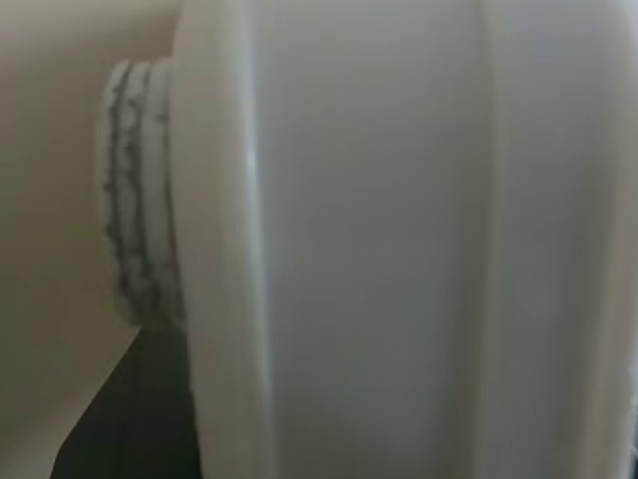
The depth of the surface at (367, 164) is 5 cm.
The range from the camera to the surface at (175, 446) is 6 cm.
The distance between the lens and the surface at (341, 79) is 5 cm.
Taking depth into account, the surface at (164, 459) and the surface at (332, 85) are 3 cm apart.
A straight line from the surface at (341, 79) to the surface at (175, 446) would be 3 cm long.
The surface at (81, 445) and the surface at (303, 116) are 4 cm apart.
